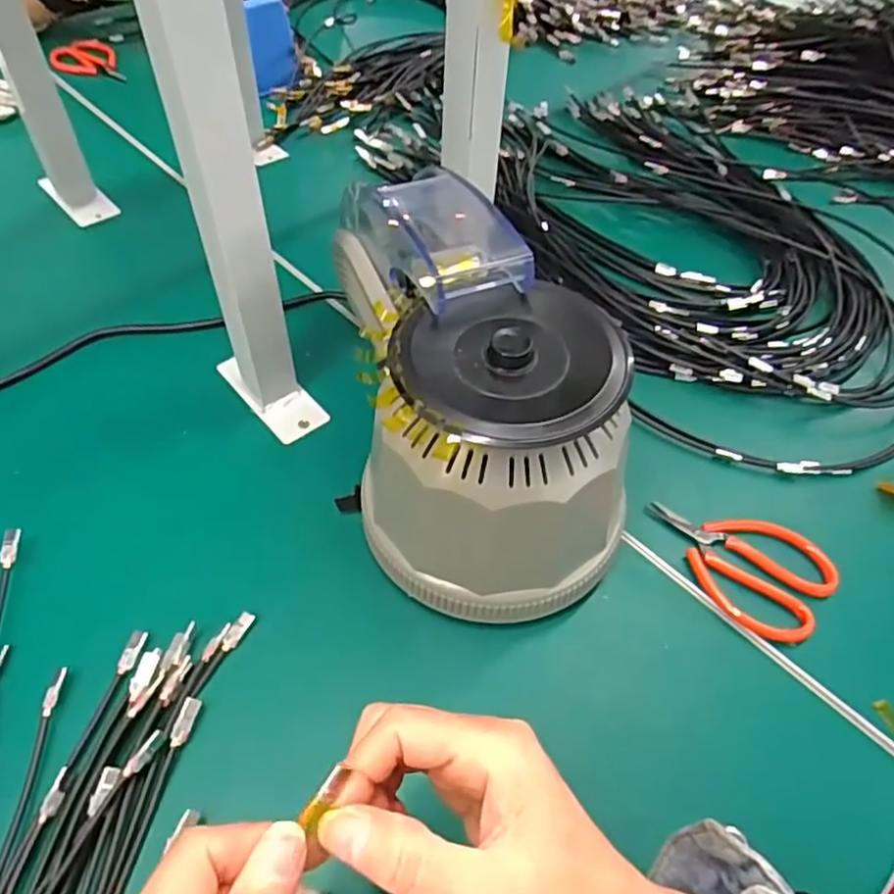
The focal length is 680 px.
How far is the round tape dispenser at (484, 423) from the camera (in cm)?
38.6
